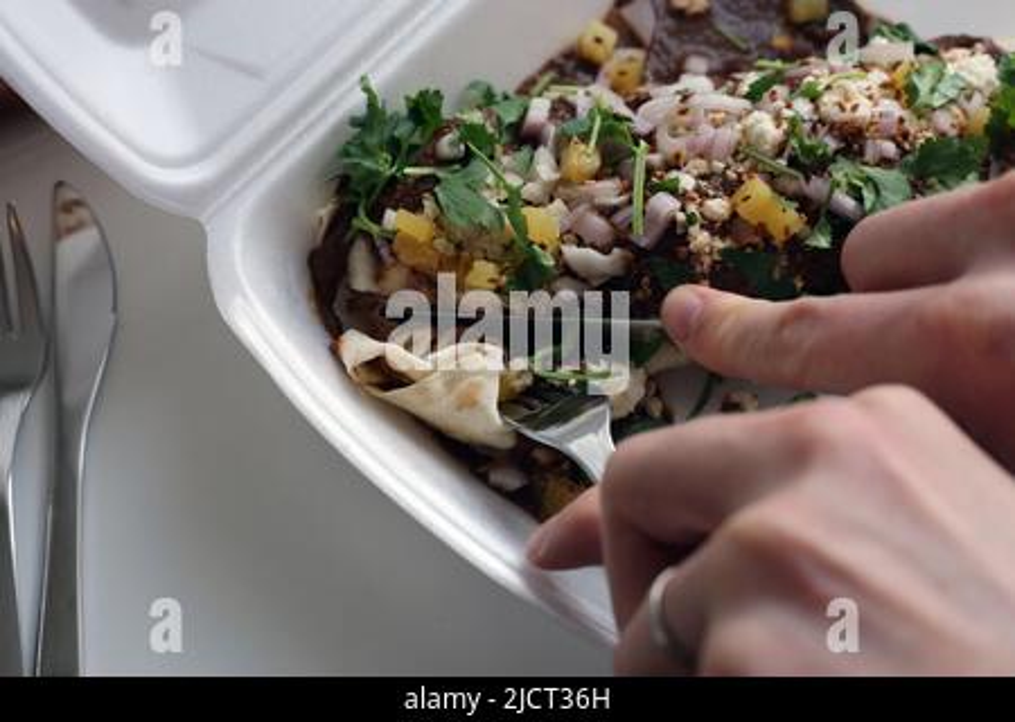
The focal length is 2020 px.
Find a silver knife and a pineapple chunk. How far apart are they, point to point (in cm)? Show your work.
Silver knife: pixel (73, 414), depth ≈ 65.5 cm
Pineapple chunk: pixel (768, 210), depth ≈ 63.2 cm
Difference in the image plane ≈ 23.1 cm
Depth difference = 65.5 - 63.2 = 2.3 cm
Total distance = √(difference in the image plane² + depth difference²) = √(23.1² + 2.3²) = 23.2 cm
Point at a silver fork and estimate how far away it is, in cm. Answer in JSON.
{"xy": [567, 429], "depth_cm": 62.9}
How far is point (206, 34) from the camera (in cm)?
65.3
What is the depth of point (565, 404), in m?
0.634
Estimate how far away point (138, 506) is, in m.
0.649
